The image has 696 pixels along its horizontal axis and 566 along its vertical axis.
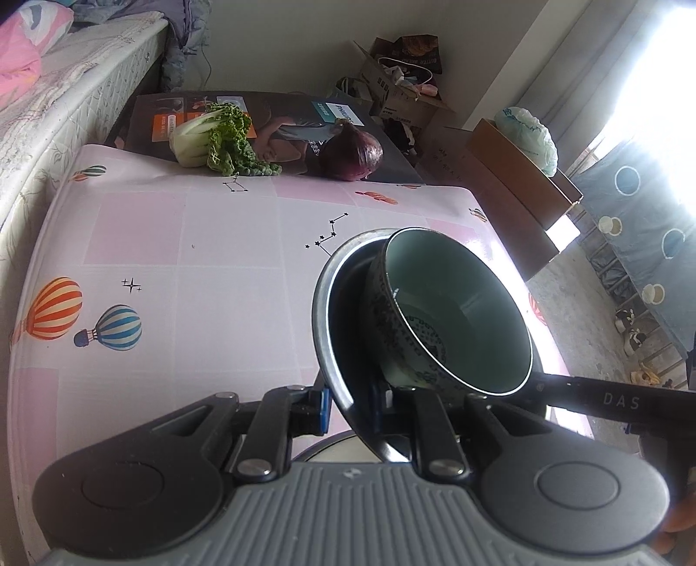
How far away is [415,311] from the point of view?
200 millimetres

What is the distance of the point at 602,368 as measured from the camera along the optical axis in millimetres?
1308

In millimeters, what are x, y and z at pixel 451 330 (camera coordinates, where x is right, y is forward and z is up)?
(64, 202, -22)

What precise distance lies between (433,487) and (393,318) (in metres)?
0.087

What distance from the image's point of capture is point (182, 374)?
0.218 m

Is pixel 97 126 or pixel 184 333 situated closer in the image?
pixel 184 333

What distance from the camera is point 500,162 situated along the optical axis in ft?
2.770

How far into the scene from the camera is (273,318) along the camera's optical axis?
10.83 inches

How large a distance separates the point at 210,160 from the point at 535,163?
93.5 cm

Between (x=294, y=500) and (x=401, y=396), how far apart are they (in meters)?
0.059

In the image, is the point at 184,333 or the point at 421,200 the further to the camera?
the point at 421,200

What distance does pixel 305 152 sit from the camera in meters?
0.521

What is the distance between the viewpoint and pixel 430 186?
22.01 inches

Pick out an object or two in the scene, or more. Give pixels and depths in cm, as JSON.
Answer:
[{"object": "table", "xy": [226, 330], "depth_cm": 25.2}, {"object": "metal plate", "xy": [324, 314], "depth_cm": 13.2}]

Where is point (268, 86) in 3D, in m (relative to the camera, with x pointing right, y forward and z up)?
(-0.434, 1.401, 1.100)

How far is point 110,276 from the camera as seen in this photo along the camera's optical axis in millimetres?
231

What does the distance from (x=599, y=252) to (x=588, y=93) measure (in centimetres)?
137.5

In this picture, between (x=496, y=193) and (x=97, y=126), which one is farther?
(x=496, y=193)
